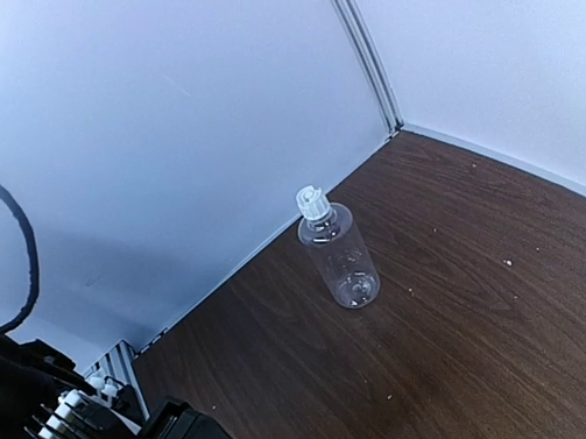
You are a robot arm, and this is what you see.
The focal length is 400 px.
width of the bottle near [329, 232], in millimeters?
That'd be about 64 mm.
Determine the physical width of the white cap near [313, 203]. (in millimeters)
31 mm
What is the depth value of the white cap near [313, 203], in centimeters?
The white cap near [313, 203] sits about 41.8 cm away.
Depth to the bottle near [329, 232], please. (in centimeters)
That's 43.6 cm.
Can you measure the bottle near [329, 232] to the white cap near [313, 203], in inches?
Around 1.6 in.
